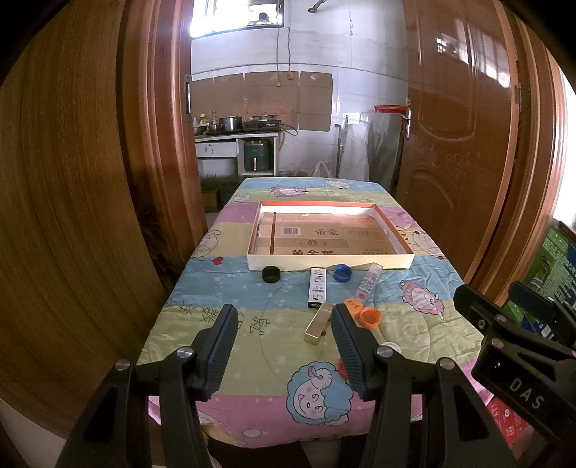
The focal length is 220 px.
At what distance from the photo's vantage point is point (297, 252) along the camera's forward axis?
0.410 metres

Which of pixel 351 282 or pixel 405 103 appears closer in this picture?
pixel 351 282

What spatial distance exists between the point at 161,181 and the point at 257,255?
20.4 cm

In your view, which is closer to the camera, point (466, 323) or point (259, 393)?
point (259, 393)

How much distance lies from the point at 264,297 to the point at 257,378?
0.418 feet

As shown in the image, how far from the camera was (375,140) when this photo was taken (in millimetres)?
1702

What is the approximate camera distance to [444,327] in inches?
10.09

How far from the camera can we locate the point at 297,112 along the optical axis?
1930 mm

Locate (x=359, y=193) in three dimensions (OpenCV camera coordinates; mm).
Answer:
(248, -196, 698)

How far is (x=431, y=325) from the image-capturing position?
10.36 inches

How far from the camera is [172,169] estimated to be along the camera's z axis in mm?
326

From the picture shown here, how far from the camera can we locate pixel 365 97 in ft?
5.836

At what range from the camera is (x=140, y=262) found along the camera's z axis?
264mm

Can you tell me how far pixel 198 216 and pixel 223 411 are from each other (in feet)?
1.223

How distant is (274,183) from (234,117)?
4.486 feet

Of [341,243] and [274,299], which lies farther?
[341,243]

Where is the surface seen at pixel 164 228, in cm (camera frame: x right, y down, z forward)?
(-20.9, -4.1, 34.0)

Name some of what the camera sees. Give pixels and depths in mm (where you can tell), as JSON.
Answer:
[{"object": "shallow tray", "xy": [329, 262], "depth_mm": 360}, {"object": "white printed carton", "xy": [318, 287], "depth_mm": 326}, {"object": "slim gold box", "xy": [319, 322], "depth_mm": 265}, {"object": "desk", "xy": [223, 299]}]
